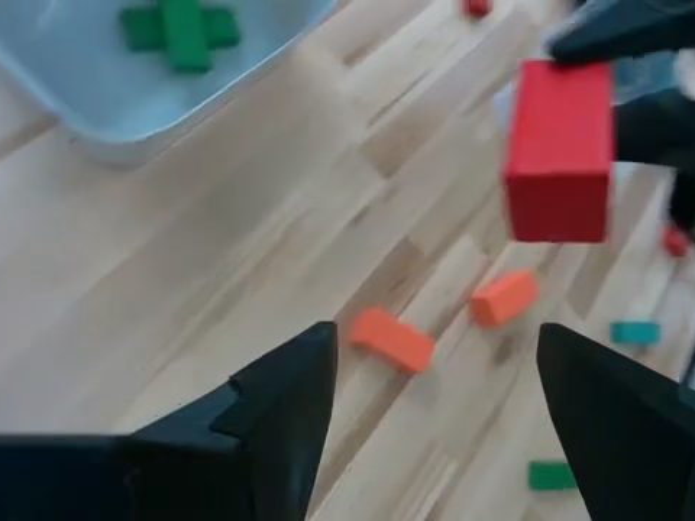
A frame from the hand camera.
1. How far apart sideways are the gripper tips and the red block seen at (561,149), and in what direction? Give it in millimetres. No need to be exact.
right 37
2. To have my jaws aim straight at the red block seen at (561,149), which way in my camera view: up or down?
up
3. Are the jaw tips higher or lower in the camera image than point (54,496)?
higher
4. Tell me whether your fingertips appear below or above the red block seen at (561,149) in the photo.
below
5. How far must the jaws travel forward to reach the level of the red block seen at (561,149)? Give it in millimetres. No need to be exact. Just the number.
49
